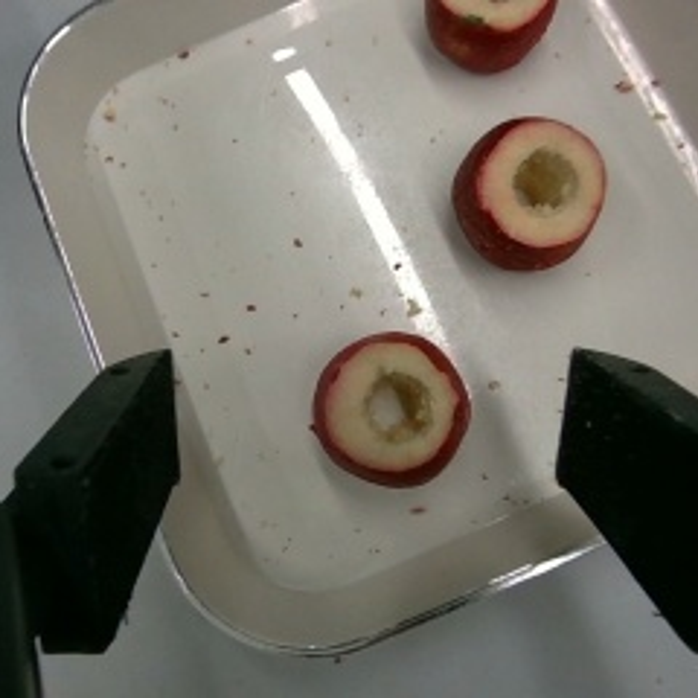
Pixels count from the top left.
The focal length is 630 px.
Q: Is the red cored fruit slice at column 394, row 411 narrower than 0.5 inches or not?
A. Yes
B. No
A: B
Q: Someone wants to drag the tray at column 251, row 129 to the red cored fruit slice. Do they drag it right or left in the picture?
A. left
B. right
A: B
Q: Vertical direction only, in the image: which way is the red cored fruit slice from the tray at column 251, row 129, up or down?
A. down
B. up
A: A
